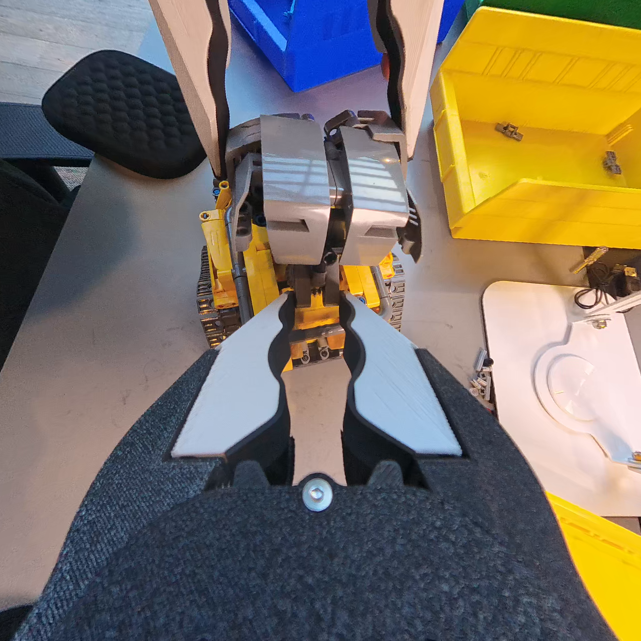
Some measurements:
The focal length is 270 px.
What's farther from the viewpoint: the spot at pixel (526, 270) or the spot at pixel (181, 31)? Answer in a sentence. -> I think the spot at pixel (526, 270).
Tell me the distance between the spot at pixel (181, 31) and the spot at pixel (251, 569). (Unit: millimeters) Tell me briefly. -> approx 157 mm
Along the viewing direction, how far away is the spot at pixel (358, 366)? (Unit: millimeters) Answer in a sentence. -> I'd say 98 mm.
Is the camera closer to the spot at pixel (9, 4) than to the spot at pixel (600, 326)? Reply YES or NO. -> NO
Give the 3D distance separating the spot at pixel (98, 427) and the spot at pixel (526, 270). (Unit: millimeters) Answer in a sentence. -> It comes to 458 mm.
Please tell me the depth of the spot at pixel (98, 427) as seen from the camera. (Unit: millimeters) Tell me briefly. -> 225 mm or so.
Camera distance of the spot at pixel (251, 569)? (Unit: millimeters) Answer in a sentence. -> The depth is 42 mm.
